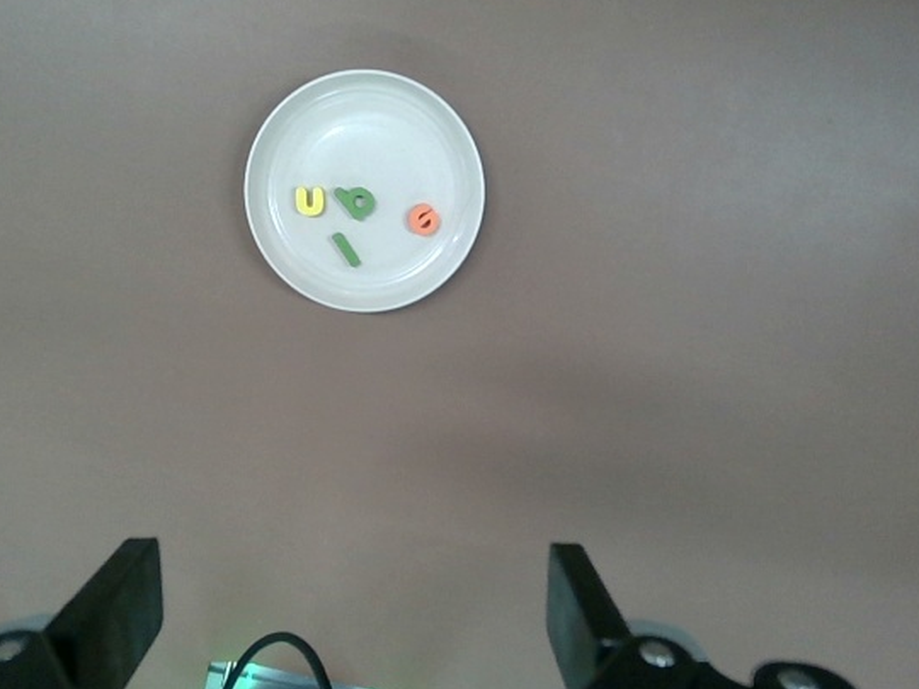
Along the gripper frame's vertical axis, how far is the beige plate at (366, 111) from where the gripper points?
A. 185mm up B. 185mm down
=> A.
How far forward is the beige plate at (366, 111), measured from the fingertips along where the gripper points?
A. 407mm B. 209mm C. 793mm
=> A.
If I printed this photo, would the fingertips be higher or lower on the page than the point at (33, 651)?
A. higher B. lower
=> A.
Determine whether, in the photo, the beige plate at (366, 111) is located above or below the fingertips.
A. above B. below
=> A.
